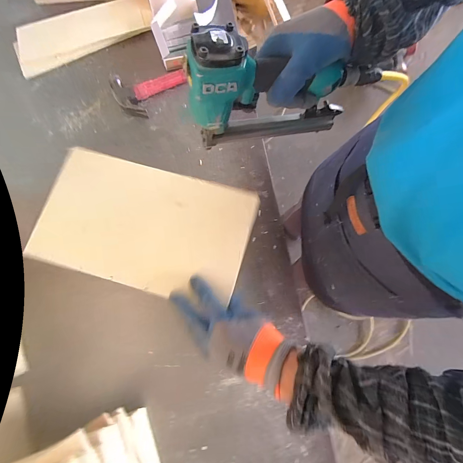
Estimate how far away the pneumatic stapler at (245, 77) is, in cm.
33.3
